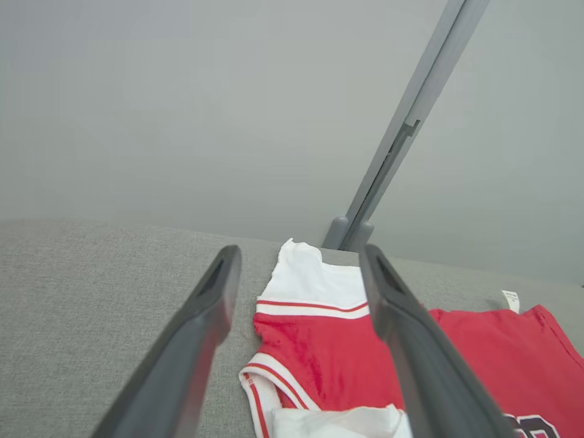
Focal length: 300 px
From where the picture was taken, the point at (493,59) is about fifty-five centimetres away.
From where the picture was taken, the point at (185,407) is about six centimetres away.
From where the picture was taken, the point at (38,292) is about twenty-five centimetres away.
